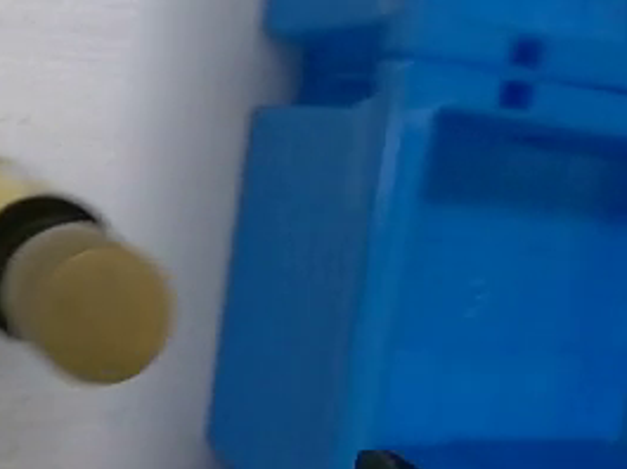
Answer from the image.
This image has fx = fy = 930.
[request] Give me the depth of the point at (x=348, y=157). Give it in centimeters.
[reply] It's 27.3 cm away.
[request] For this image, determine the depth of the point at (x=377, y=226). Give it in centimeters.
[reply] I'd estimate 24.7 cm.
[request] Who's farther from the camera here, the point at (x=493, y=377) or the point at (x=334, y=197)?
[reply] I think the point at (x=493, y=377).
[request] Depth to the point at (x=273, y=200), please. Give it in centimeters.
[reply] The point at (x=273, y=200) sits about 31.7 cm away.
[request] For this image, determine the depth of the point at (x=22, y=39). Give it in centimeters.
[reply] Somewhere near 30.1 cm.
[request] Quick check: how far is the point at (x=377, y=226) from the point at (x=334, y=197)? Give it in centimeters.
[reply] roughly 3.2 cm
